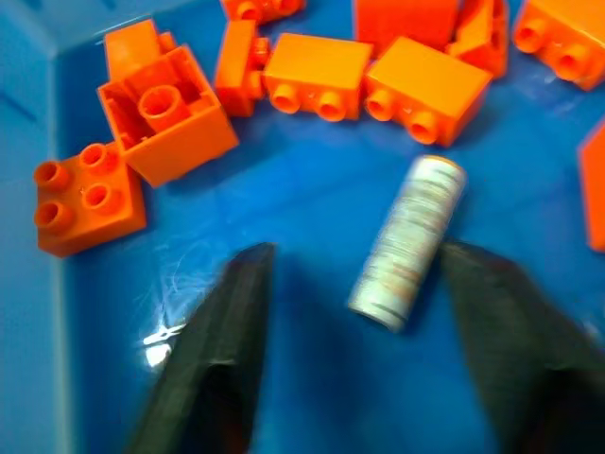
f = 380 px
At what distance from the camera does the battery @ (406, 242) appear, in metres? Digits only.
0.10
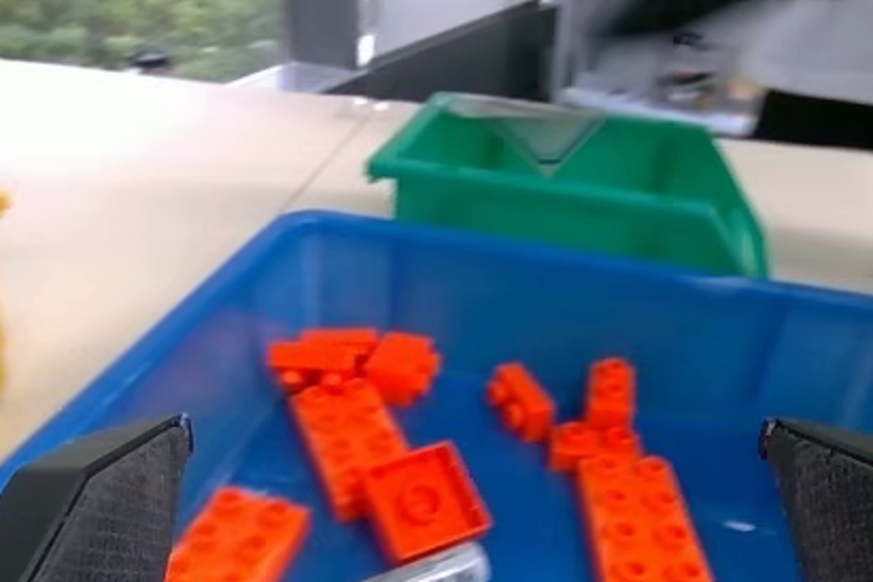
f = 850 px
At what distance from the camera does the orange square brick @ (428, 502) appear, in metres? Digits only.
0.25
